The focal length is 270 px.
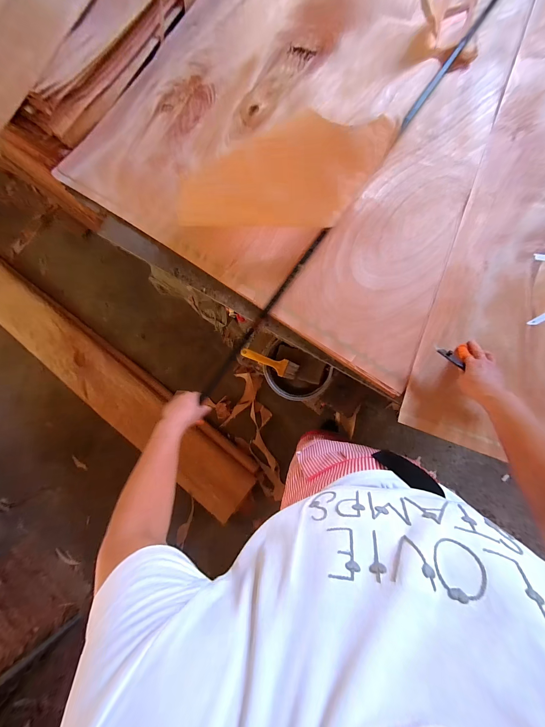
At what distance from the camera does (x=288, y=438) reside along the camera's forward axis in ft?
4.329

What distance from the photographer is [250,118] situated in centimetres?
79.2

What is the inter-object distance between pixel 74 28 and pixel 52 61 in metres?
0.143

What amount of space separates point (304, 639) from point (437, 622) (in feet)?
0.296

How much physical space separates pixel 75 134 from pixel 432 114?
1139 mm

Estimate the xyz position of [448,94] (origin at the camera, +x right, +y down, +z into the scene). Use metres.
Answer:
(0.447, -0.684, 0.694)

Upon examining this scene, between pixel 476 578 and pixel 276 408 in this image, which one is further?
pixel 276 408

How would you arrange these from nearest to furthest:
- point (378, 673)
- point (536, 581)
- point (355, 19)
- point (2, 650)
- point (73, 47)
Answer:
point (378, 673) < point (536, 581) < point (355, 19) < point (73, 47) < point (2, 650)

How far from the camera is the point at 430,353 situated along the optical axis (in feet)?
1.943

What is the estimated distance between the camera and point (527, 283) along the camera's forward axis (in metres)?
0.597

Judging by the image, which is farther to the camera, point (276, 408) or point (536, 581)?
point (276, 408)

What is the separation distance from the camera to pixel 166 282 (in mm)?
1567

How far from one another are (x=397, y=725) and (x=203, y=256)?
808mm

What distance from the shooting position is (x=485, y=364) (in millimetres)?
514

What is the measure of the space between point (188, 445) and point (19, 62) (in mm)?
1487

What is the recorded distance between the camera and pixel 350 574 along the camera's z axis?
213 millimetres

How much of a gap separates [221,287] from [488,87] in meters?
0.838

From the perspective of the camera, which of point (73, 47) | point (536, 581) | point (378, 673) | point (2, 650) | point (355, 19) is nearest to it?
point (378, 673)

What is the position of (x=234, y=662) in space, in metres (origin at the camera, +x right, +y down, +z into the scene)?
(-0.025, 0.191, 0.174)

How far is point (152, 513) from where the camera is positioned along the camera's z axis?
0.393m

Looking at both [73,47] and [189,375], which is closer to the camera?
[73,47]

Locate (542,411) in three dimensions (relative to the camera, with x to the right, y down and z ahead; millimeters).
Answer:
(547, 97, 551)

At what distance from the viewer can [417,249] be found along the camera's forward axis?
642mm
